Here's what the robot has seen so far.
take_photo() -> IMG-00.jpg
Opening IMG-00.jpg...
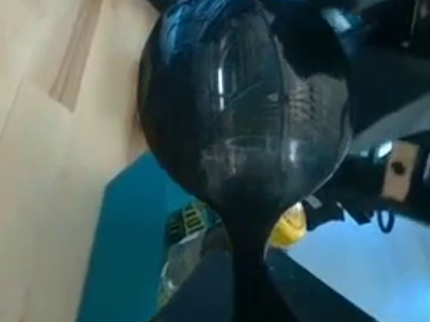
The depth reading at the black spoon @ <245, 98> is 99 mm.
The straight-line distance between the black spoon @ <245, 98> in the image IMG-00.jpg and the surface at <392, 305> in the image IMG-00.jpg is 3474 mm.
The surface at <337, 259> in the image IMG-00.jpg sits 2942 mm from the camera.
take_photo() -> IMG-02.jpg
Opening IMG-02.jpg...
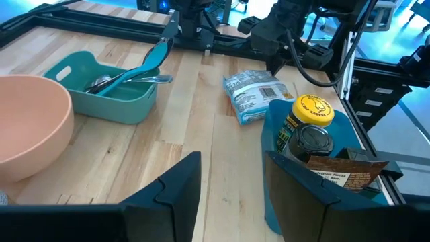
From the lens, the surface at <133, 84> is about 389 mm away.
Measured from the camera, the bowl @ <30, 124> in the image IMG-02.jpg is 300 mm away.
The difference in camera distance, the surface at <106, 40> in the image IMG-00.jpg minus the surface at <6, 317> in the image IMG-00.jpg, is 194 mm.
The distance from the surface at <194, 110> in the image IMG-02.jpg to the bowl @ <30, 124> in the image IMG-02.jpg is 241 mm.
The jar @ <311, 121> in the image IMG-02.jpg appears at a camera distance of 253 mm.
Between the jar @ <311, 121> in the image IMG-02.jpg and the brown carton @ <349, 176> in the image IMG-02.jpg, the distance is 71 mm.
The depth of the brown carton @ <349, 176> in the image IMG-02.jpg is 213 mm.
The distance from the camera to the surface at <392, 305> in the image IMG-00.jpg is 3300 mm.
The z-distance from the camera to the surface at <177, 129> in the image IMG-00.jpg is 102 mm.
